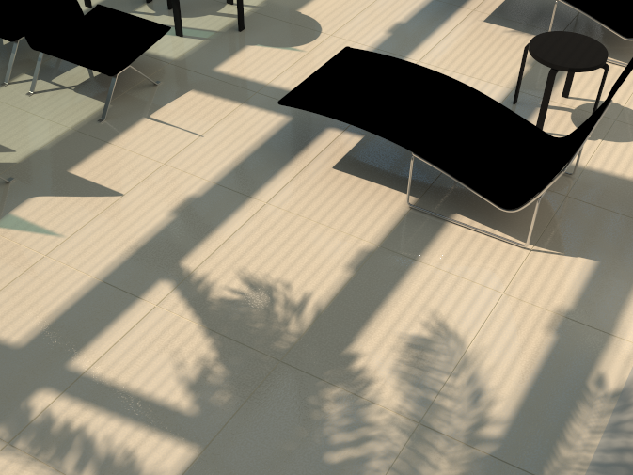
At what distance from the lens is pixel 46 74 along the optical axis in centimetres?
663

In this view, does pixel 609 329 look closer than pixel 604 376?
No

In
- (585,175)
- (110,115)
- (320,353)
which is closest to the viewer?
(320,353)

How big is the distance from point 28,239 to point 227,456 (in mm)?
2079

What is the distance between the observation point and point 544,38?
20.2 feet

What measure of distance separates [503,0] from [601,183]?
9.42 feet

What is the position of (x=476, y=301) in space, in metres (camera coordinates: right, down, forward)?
(0.92, 0.37, 4.71)

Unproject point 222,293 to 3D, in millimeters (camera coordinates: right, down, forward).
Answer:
(-538, 325, 4720)

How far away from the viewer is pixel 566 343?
4.45 metres

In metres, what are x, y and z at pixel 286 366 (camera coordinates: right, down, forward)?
(-0.16, 0.68, 4.29)

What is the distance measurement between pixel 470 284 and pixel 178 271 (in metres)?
1.72

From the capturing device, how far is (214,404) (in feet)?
13.4

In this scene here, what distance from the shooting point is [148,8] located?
24.8ft

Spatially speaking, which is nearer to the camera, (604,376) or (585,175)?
(604,376)

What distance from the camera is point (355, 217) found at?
17.4 ft

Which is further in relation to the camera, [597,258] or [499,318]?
[597,258]

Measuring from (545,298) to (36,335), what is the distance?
2.86m

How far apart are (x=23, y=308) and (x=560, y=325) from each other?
3003 mm

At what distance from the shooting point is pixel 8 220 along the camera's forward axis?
5.21 m

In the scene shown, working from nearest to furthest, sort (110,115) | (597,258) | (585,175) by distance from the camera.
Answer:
(597,258), (585,175), (110,115)

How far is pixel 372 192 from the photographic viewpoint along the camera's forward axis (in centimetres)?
552

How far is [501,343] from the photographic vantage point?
14.6 ft

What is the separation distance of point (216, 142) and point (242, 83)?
0.84m
